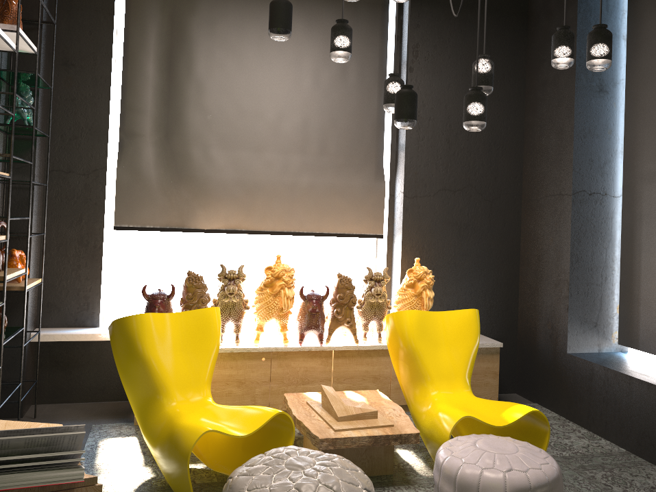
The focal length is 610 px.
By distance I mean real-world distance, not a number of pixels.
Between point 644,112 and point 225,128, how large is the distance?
321 cm

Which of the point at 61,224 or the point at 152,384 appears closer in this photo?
the point at 152,384

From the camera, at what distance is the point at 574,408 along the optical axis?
457 centimetres

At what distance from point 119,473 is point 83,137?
2.45m

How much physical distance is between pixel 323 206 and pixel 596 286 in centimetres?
224

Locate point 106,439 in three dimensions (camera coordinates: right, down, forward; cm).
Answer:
(-139, 121, 393)

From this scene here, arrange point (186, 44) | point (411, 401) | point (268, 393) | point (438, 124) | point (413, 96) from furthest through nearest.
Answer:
point (438, 124) → point (186, 44) → point (268, 393) → point (411, 401) → point (413, 96)

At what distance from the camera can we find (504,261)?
525cm

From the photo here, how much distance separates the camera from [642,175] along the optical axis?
176 inches

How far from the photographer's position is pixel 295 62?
4922mm

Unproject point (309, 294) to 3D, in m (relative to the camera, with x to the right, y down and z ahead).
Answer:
(-0.13, 0.34, 4.39)

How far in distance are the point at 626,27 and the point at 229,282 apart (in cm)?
364

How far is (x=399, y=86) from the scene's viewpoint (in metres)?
3.22

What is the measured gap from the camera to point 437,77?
5.00m

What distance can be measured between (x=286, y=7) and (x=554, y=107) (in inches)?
106

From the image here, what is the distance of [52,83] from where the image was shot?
417cm

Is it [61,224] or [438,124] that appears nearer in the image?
[61,224]

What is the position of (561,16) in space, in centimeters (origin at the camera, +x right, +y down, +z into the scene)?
(188, -184, 473)

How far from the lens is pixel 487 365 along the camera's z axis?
4813mm

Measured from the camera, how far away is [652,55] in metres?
4.36

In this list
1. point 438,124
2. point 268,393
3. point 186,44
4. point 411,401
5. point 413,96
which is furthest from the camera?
point 438,124

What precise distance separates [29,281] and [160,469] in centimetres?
161
